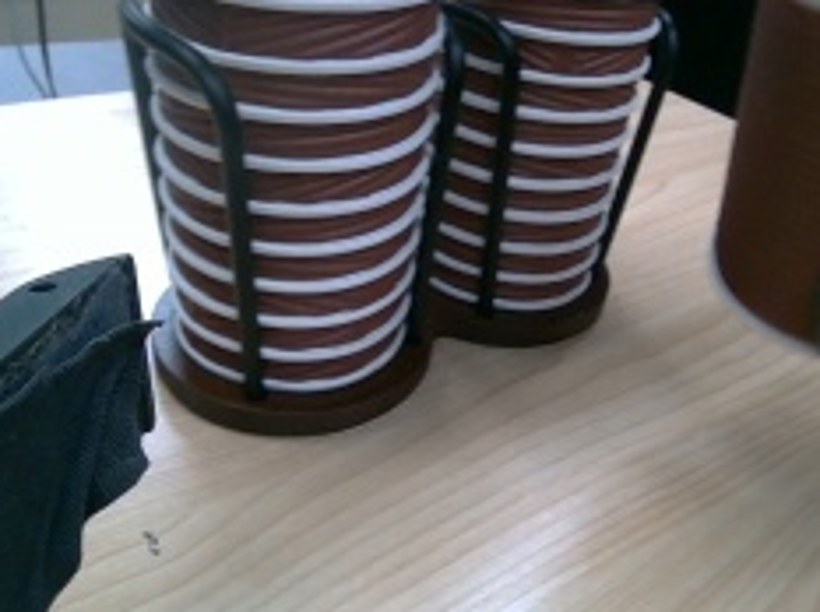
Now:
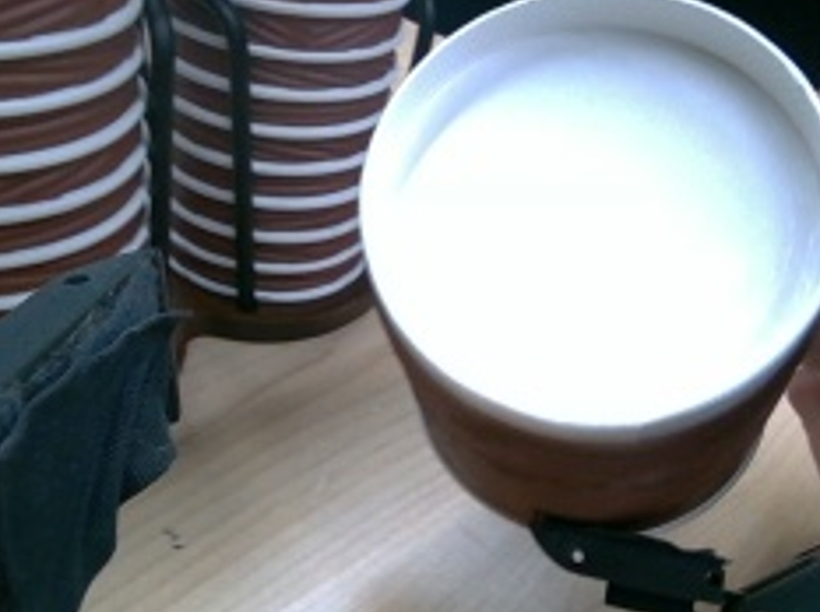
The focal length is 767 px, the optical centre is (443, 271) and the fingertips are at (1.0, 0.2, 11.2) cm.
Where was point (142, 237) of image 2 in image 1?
[414, 241]
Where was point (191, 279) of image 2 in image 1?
[435, 286]
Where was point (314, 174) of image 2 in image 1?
[561, 190]
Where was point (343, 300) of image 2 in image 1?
[571, 312]
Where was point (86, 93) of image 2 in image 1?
[400, 106]
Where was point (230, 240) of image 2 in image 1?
[479, 250]
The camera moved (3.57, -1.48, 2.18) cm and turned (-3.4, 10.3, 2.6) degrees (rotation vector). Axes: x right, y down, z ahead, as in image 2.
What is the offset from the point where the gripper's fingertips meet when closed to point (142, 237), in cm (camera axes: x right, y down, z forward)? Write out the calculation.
Same point in image 1: (414, 241)
Lens distortion: small
With the camera's turn undone = (414, 241) rotated by (3.4, -10.3, -2.6) degrees = (271, 198)
Parallax in x = 271 - 142 = 129 px
Pixels from centre = 271 - 443 = -172 px
Depth = (focal length × move right - pixels from centre × move ahead) / parallax = (767 × 3.57 - (-172) × 2.18) / 129 = (2738.19 - (-374.96)) / 129 = 3113.15 / 129 = 24.1 cm
Right of the camera = (x - centre x) × depth / focal length = (142 - 443) × 24.1 / 767 = -9.5 cm
Down from the camera = (y - centre y) × depth / focal length = (237 - 271) × 24.1 / 767 = -1.1 cm
From the fingertips = (right, down, depth) - fingertips = (-9.5, -1.1, 24.1) - (1.0, 0.2, 11.2) = (-10.5, -1.3, 12.9) cm
Would the fingertips close on that exact spot? no
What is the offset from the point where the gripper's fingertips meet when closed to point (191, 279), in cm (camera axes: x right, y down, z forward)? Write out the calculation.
Same point in image 1: (435, 286)
Lens distortion: small
With the camera's turn undone = (435, 286) rotated by (3.4, -10.3, -2.6) degrees = (295, 244)
Parallax in x = 295 - 191 = 104 px
Pixels from centre = 295 - 443 = -148 px
Depth = (focal length × move right - pixels from centre × move ahead) / parallax = (767 × 3.57 - (-148) × 2.18) / 104 = (2738.19 - (-322.64)) / 104 = 3060.83 / 104 = 29.4 cm
Right of the camera = (x - centre x) × depth / focal length = (191 - 443) × 29.4 / 767 = -9.7 cm
Down from the camera = (y - centre y) × depth / focal length = (279 - 271) × 29.4 / 767 = 0.3 cm
From the fingertips = (right, down, depth) - fingertips = (-9.7, 0.3, 29.4) - (1.0, 0.2, 11.2) = (-10.7, 0.1, 18.2) cm
Would the fingertips close on that exact spot? no
